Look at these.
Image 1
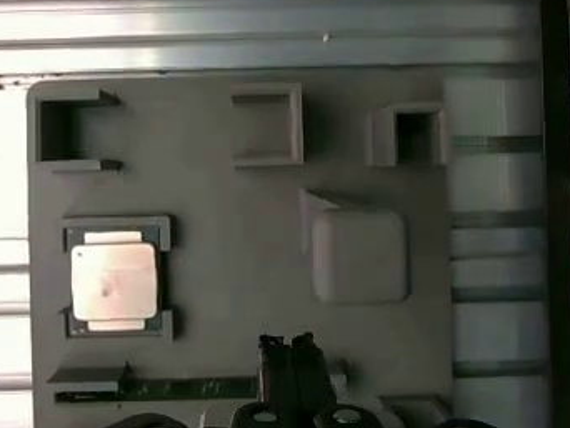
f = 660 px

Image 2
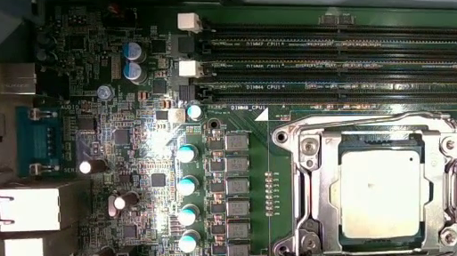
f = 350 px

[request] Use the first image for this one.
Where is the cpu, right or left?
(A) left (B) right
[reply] A
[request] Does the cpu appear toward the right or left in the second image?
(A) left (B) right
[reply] B
